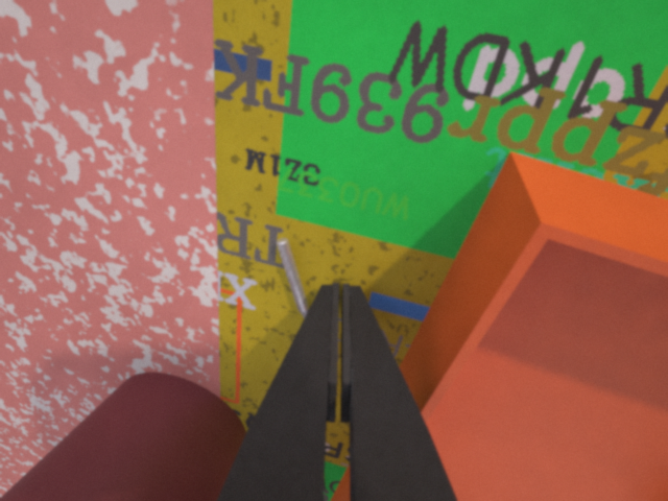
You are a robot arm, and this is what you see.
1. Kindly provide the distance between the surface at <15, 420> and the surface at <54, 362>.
7.8 cm.
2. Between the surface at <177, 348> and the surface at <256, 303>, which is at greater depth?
The surface at <177, 348>.
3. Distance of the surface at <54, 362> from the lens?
17.5 cm.
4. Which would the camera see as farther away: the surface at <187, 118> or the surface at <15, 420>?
The surface at <15, 420>.
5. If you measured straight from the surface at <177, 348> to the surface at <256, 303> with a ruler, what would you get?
4.5 cm.
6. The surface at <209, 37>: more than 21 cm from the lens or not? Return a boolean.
False
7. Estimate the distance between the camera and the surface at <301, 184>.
10.1 cm.
